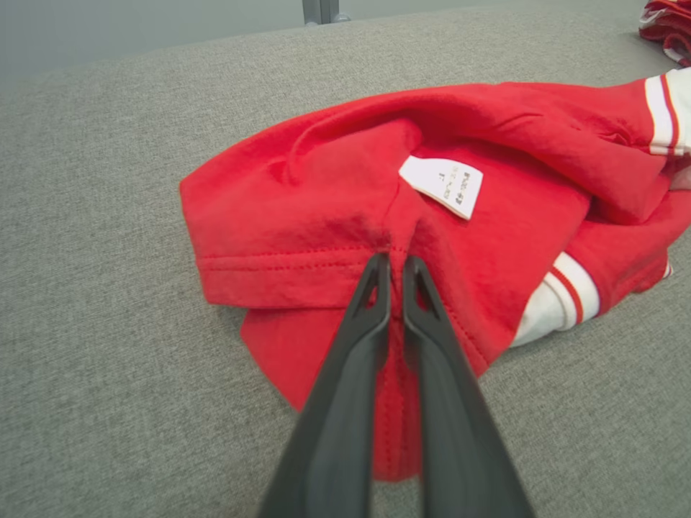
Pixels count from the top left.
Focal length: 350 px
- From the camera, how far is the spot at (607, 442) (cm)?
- around 13.4 cm
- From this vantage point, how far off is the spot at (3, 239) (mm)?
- around 177 mm
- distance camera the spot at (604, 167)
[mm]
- around 148 mm
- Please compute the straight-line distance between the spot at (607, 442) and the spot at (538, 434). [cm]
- around 3.2 cm
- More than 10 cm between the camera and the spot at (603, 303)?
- yes
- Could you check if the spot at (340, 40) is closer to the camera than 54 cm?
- yes
